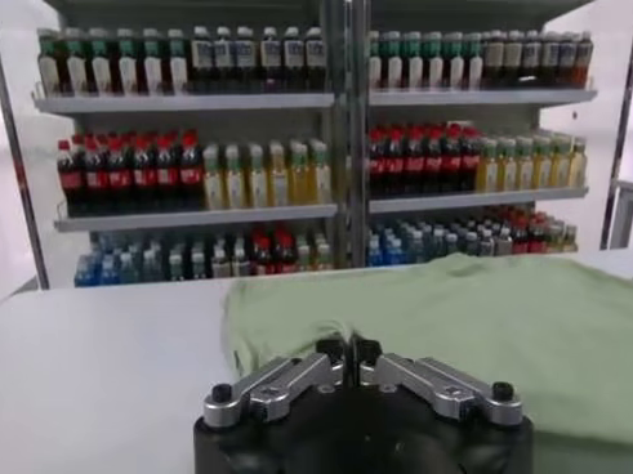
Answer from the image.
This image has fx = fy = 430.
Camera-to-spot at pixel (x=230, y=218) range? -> Approx. 1.38 m
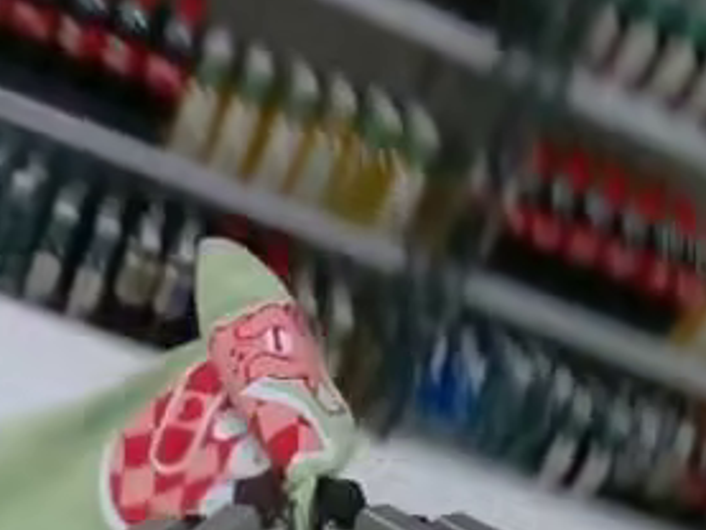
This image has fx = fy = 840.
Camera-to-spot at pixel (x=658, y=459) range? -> Approx. 1.62 m
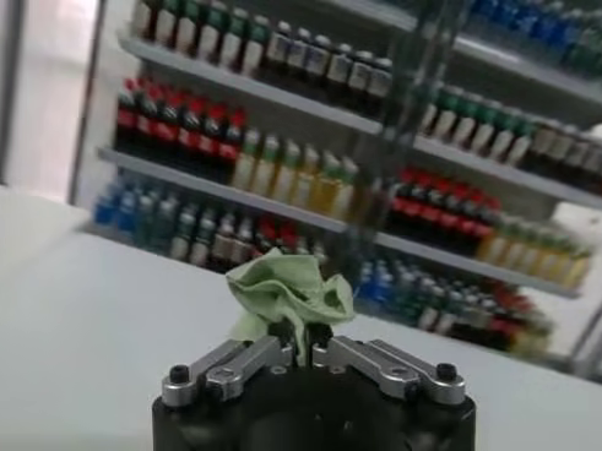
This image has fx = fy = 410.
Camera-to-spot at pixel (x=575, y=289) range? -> Approx. 1.62 m
